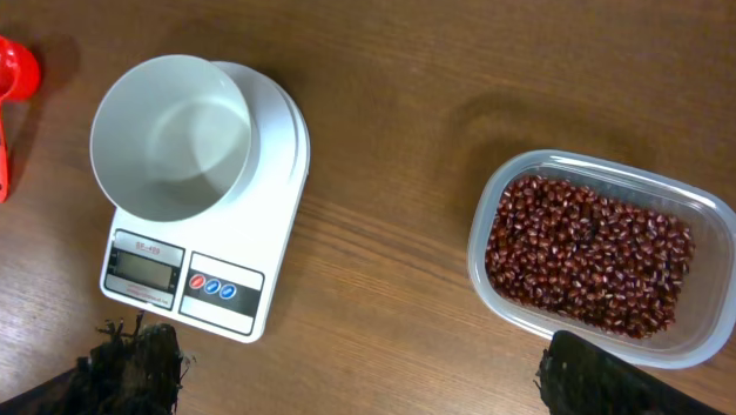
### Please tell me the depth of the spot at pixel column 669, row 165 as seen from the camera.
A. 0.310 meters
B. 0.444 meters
A

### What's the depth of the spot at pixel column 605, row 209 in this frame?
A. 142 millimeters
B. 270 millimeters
B

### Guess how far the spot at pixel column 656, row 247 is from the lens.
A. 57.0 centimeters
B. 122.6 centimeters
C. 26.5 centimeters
C

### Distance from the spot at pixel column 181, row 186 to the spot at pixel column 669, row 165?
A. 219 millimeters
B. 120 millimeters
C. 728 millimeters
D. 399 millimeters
D

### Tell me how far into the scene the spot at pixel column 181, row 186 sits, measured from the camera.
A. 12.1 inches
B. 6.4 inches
A

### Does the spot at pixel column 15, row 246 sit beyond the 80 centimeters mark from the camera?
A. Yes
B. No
B

